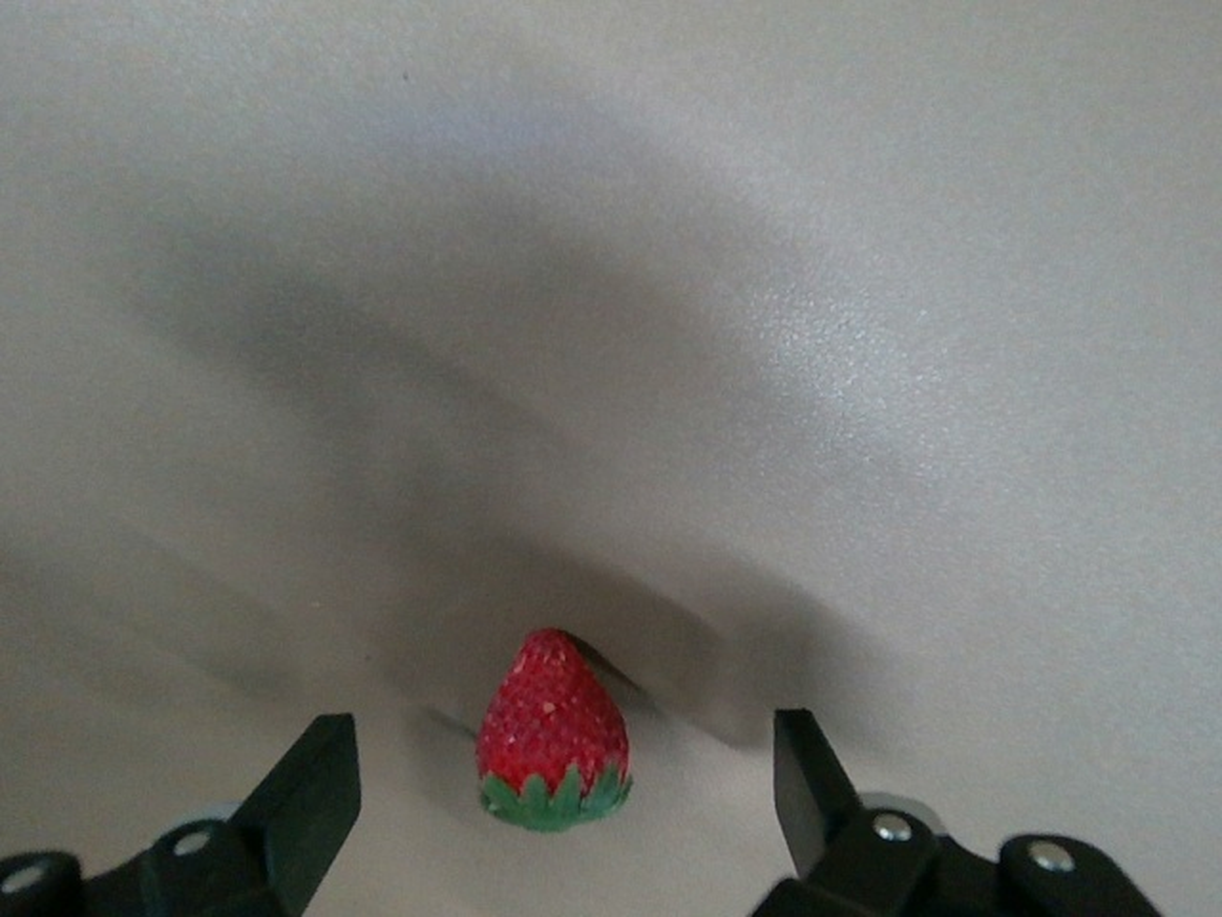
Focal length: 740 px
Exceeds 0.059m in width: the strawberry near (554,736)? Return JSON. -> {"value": false}
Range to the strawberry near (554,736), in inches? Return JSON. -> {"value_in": 5.3}
